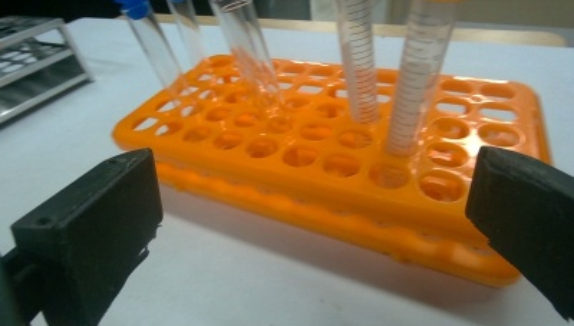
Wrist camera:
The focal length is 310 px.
sensor-to-spot at (513,220) distance = 3 inches
lens-to-spot at (50,131) distance = 12 inches
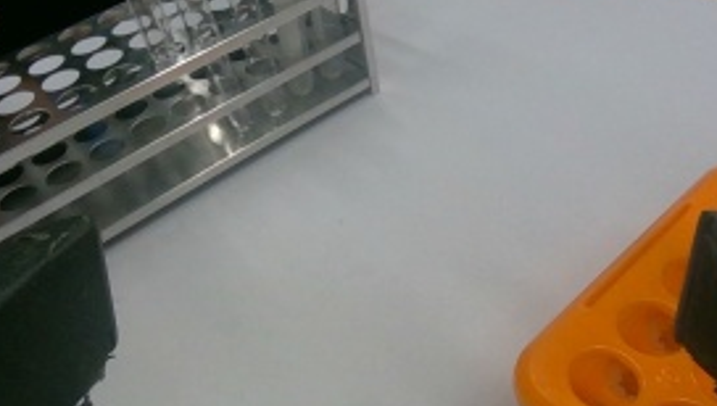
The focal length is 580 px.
sensor-to-spot at (633,143) distance = 11 inches
lens-to-spot at (315,212) distance = 11 inches
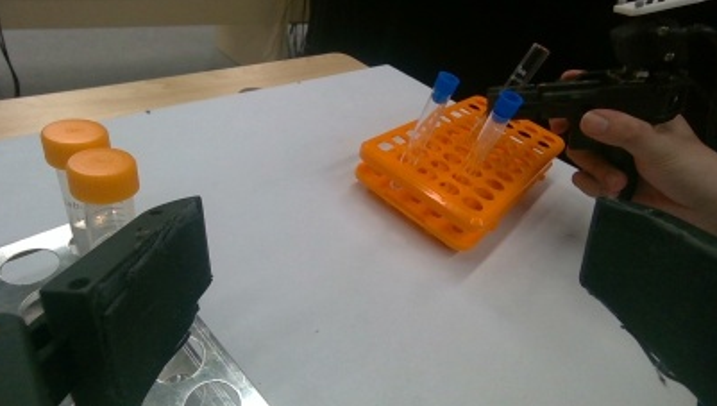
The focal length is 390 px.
sensor-to-spot at (680,163) distance = 11 inches
lens-to-spot at (151,149) distance = 13 inches
